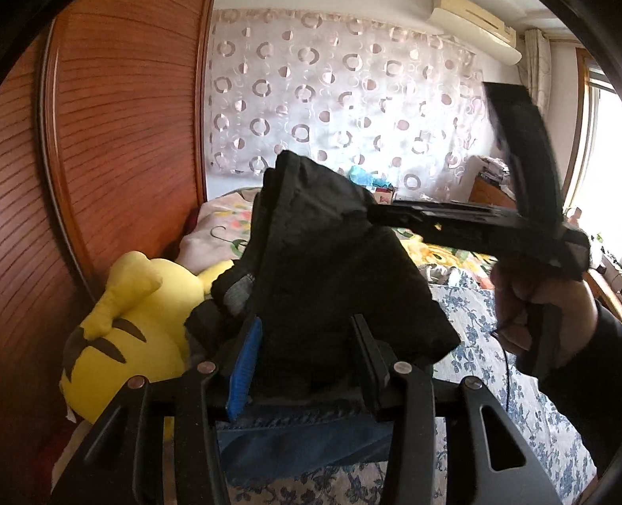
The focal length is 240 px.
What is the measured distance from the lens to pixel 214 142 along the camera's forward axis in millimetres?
1690

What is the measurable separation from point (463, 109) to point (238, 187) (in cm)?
196.0

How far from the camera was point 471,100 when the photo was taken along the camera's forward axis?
136.3 centimetres

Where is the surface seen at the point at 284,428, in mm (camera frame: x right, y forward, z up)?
(-14, 104, -92)

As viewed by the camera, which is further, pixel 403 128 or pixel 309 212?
pixel 403 128

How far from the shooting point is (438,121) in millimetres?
1515

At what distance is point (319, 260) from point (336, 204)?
7.5 cm

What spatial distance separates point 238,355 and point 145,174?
72.7 centimetres

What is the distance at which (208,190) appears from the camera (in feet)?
6.296

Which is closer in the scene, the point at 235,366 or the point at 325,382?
the point at 235,366

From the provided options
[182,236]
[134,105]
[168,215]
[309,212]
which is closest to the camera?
[309,212]

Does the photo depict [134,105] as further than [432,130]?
No

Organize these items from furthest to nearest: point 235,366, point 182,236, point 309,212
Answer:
point 182,236
point 309,212
point 235,366

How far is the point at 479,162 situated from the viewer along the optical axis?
64.43 inches

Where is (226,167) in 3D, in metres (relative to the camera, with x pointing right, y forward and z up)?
(-0.679, 1.815, 0.692)

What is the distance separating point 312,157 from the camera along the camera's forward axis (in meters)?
1.768

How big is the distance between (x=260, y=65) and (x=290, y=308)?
1869 mm

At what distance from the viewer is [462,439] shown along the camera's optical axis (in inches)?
1.76

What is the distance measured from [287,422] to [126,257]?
399 millimetres

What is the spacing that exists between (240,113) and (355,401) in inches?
75.36

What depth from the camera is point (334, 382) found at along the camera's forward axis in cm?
11.4

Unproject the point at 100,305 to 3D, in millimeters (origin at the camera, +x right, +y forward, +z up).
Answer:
(-317, 263, -75)

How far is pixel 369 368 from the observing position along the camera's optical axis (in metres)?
0.076
